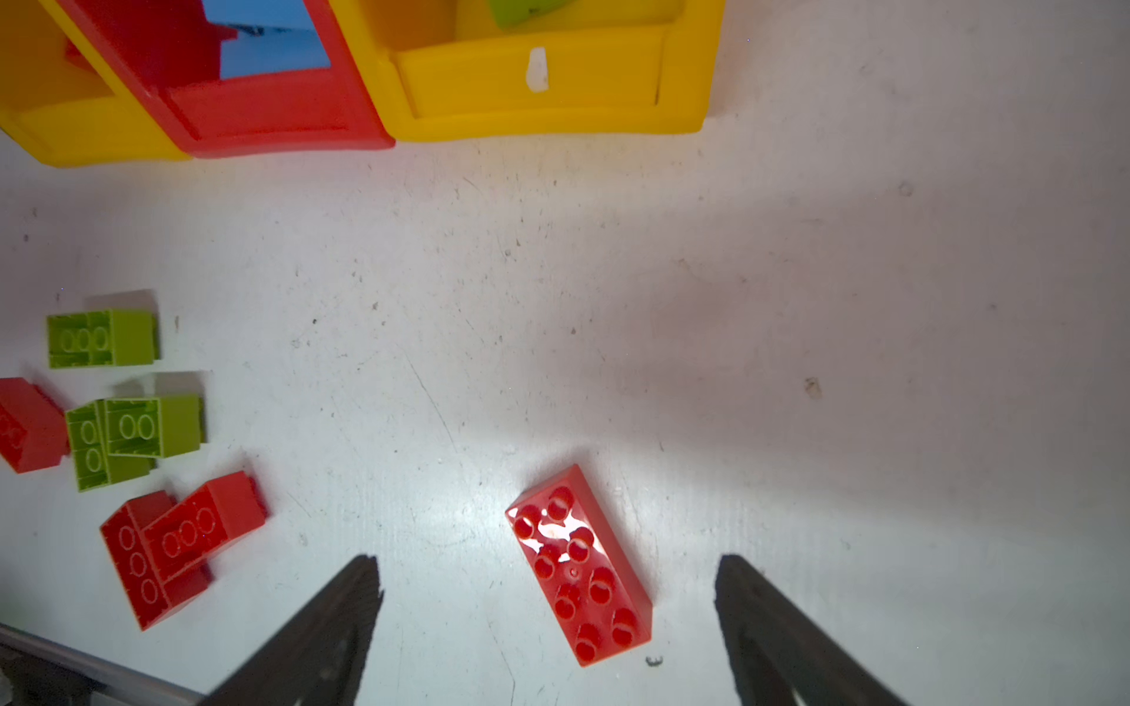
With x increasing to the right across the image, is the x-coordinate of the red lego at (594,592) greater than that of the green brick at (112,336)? Yes
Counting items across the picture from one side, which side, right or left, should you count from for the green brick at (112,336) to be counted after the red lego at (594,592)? Right
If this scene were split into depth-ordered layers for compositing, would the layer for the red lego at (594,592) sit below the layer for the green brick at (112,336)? No
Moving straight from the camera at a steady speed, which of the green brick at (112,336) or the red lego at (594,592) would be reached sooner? The red lego
